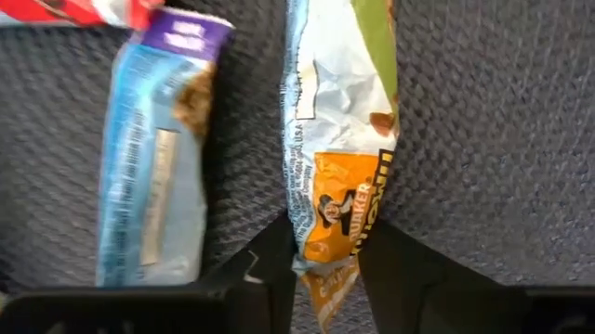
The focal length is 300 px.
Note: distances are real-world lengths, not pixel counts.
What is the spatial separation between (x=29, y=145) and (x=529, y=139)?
0.175 meters

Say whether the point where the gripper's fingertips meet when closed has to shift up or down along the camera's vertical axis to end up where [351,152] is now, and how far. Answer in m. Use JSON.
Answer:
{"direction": "up", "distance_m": 0.023}

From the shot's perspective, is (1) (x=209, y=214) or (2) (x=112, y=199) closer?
(2) (x=112, y=199)

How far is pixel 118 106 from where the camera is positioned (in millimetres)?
84

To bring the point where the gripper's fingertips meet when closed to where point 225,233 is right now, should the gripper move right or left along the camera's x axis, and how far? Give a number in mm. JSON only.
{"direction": "left", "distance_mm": 37}

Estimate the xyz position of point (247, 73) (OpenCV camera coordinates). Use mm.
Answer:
(-17, -32, 100)

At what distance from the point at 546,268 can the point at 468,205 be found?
40mm

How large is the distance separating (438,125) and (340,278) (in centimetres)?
6.0

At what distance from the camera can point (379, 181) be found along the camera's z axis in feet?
0.265

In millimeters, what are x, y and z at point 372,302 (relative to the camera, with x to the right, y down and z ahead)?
(21, 39, 87)

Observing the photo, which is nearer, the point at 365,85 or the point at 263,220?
the point at 365,85

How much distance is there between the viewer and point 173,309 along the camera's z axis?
3.5cm

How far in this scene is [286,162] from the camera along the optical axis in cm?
8.3

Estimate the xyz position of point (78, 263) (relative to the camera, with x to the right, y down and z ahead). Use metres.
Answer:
(-0.084, 0.036, 0.113)

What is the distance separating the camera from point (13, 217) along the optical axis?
11.1cm

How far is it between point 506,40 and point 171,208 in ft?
0.394

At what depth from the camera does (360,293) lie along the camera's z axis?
0.114 meters

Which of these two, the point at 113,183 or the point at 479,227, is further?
the point at 479,227

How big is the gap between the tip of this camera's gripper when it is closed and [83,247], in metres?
0.092

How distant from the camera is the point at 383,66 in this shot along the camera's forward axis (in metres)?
0.076

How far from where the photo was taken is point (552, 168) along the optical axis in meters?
0.104

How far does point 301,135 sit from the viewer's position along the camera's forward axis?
0.257ft

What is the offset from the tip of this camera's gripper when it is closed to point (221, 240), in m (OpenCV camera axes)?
(-0.039, 0.007, 0.001)

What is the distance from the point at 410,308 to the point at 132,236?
80 mm

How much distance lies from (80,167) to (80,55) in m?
0.039
